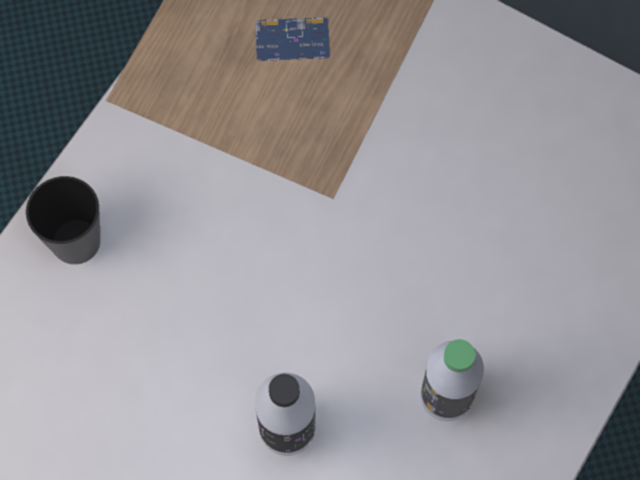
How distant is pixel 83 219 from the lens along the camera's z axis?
1.625 m

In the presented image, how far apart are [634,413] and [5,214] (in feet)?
3.507

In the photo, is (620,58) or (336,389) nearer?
(336,389)

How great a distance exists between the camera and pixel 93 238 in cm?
156.2

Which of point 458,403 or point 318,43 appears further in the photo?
point 318,43

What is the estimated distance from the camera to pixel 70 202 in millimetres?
1595

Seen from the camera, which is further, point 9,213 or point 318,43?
point 9,213

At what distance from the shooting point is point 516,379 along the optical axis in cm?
156.7

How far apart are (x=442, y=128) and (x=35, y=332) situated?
0.510 meters

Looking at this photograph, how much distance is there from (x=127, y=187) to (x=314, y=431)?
355 mm

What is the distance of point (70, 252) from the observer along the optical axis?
156.0cm

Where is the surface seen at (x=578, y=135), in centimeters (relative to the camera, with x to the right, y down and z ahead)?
(29.5, -11.9, 167.2)

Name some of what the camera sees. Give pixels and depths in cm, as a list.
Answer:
- card (292,39): 171.5 cm
- cup (66,218): 162.1 cm

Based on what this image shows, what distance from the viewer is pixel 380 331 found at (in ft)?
5.206

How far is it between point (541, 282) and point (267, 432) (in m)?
0.359

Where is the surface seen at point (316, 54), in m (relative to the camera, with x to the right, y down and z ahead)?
(-0.004, -0.216, 1.707)

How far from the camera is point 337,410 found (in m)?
1.555

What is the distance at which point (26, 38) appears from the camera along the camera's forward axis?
254.3 cm
